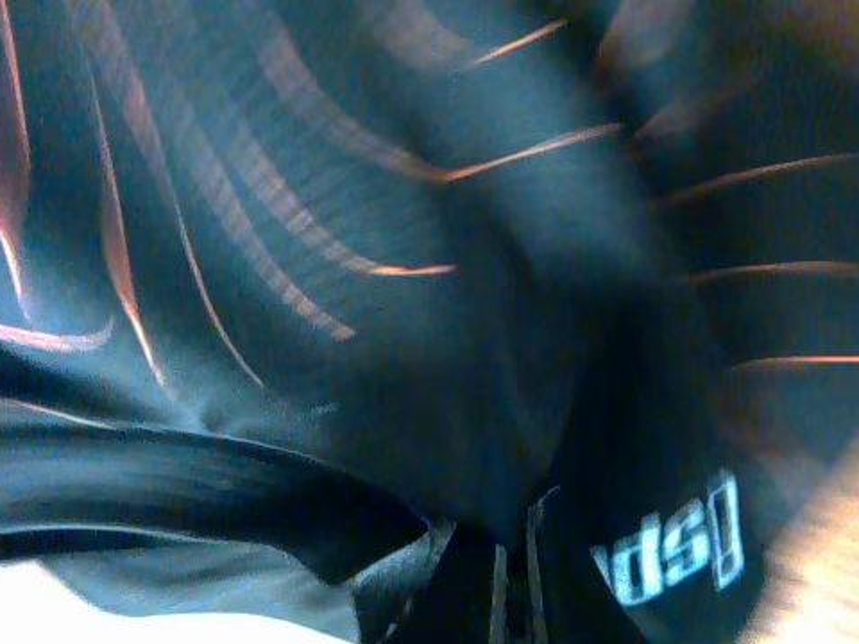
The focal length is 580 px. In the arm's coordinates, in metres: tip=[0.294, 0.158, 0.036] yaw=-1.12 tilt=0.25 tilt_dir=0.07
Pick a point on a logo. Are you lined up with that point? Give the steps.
Logo: at (709, 542)
Where the gripper would land: (497, 446)
Error right in the image ≈ 0.054 m
Error up in the image ≈ -0.029 m
Image right, in the arm's axes = (cos(yaw), sin(yaw)) = (cos(-1.12), sin(-1.12)) = (0.436, -0.900)
Image up, in the arm's axes = (-sin(yaw), cos(yaw)) = (0.900, 0.436)
Move = error right × image right + error up × image up = 0.054 × (0.436, -0.900) + (-0.029) × (0.900, 0.436) = (-0.003, -0.061) m
Goal = tip + move = (0.294, 0.158) + (-0.003, -0.061) = (0.291, 0.097) m
Length of the move = √((-0.003)² + (-0.061)²) = 0.061 m
Lined up (within 0.02 m)? 0.061 ≥ 0.02, so no
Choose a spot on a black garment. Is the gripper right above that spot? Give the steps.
Black garment: at (328, 340)
Where the gripper would land: (497, 446)
Error right in the image ≈ -0.036 m
Error up in the image ≈ 0.025 m
Image right, in the arm's axes = (cos(yaw), sin(yaw)) = (cos(-1.12), sin(-1.12)) = (0.436, -0.900)
Image up, in the arm's axes = (-sin(yaw), cos(yaw)) = (0.900, 0.436)
Move = error right × image right + error up × image up = -0.036 × (0.436, -0.900) + 0.025 × (0.900, 0.436) = (0.007, 0.043) m
Goal = tip + move = (0.294, 0.158) + (0.007, 0.043) = (0.301, 0.201) m
Length of the move = √(0.007² + 0.043²) = 0.044 m
Lined up (within 0.02 m)? 0.044 ≥ 0.02, so no
